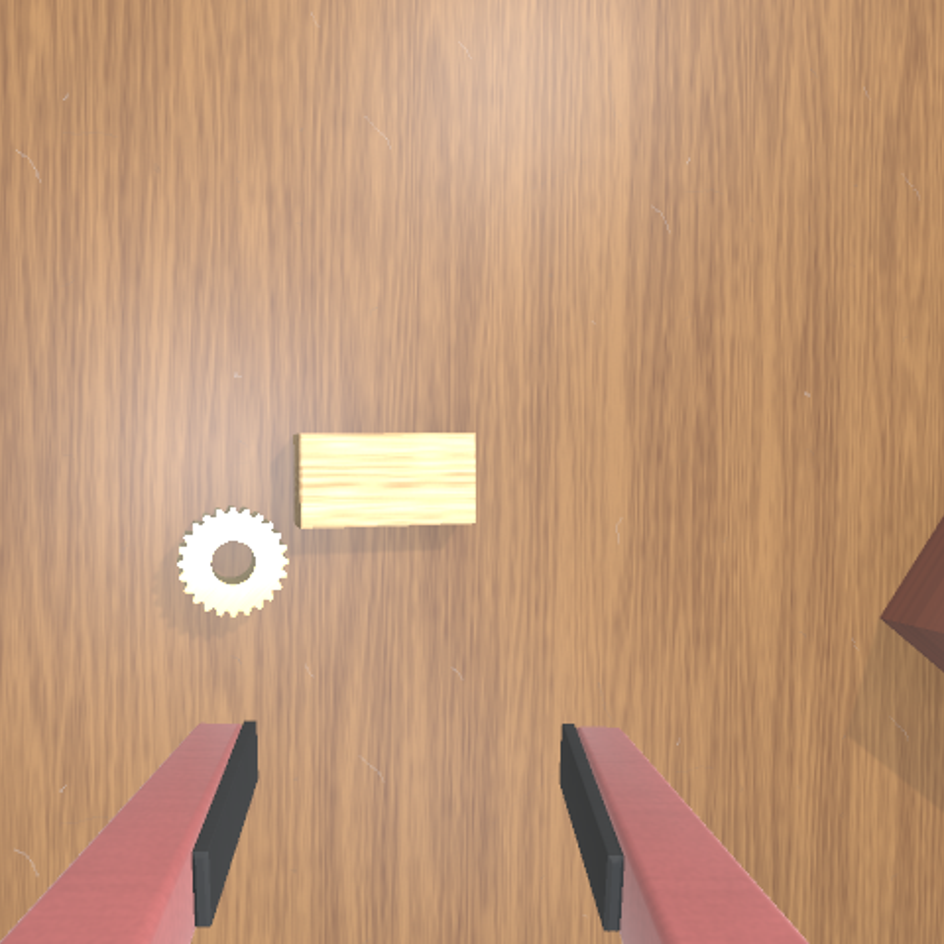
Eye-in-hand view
Query: Left of the end effector or right of it, where's the gear seen at x=244, y=583?
Result: Left.
Query: How far is the block seen at x=384, y=478 from the tool's pointing line, up or down, in the wrist camera image? (Unit: inches)
Result: 0.6 in up.
Query: how far left or right do the fingers have to go to be in line with the block seen at x=384, y=478
(Unit: inches)
Result: 0.3 in to the left.
Query: How far left or right of the fingertips is the point at x=10, y=465? (Unit: inches)
Result: 4.2 in to the left.
